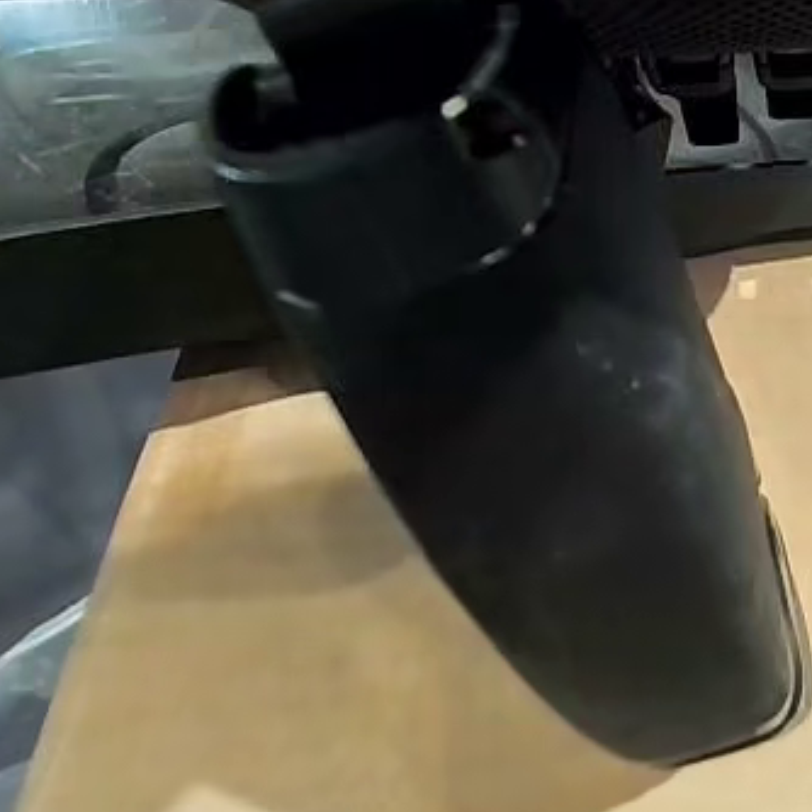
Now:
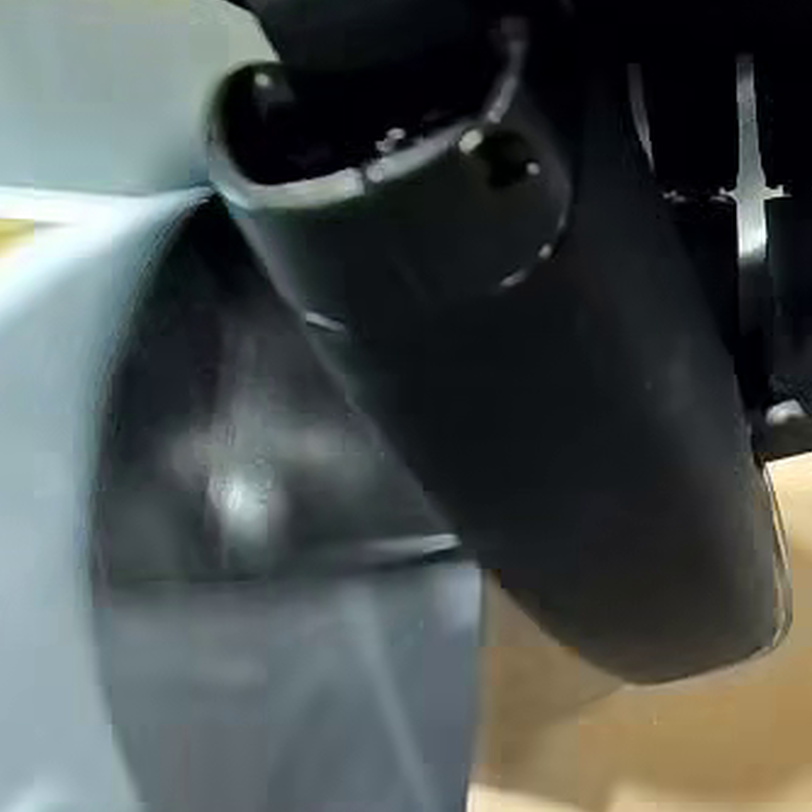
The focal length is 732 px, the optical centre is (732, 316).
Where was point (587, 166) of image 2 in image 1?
on the gripper
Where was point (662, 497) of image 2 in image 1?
on the gripper
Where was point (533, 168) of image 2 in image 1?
on the gripper
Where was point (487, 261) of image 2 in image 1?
on the gripper
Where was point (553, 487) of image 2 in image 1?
on the gripper
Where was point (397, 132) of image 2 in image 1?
on the gripper
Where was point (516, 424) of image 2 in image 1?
on the gripper
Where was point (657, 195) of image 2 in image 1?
on the gripper
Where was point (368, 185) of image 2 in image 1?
on the gripper
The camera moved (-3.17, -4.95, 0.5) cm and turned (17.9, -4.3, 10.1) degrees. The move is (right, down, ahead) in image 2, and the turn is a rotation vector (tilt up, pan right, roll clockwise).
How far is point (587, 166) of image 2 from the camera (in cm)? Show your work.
Same point in image 1: it moves with the camera, so can't triangulate
Estimated depth ≈ 6.4 cm
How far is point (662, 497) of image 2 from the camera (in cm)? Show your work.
Same point in image 1: it moves with the camera, so can't triangulate
Estimated depth ≈ 8.2 cm
